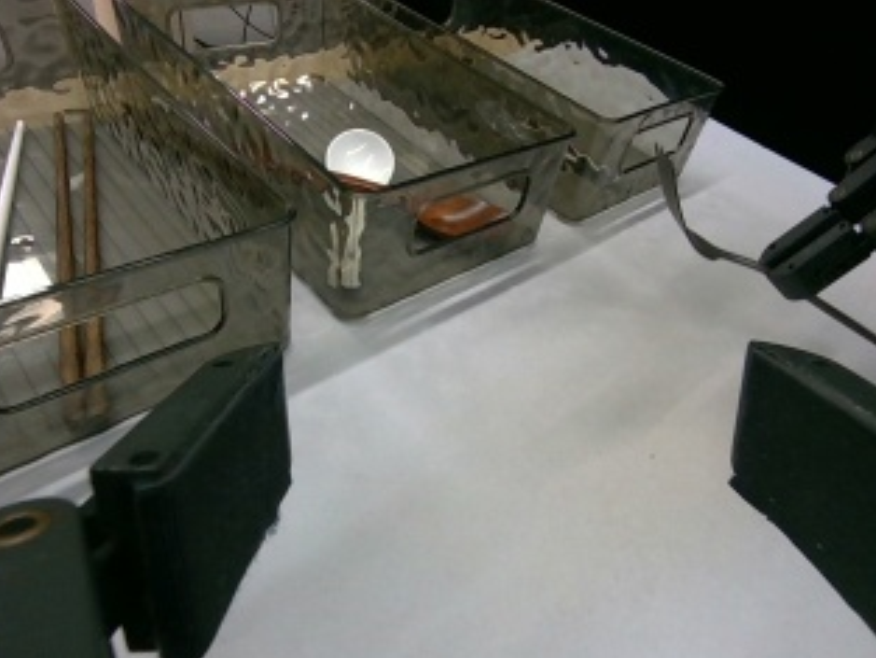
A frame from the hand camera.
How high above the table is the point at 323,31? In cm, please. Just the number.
3.6

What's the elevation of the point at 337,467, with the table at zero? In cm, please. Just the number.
0.0

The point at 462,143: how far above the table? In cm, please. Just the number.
2.6

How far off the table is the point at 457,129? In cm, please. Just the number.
3.2

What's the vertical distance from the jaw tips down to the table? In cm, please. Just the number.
13.8

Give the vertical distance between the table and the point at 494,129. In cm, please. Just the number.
4.9

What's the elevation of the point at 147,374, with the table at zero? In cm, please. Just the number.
2.2

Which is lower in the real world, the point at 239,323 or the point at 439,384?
point at 439,384

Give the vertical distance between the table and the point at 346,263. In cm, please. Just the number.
3.7

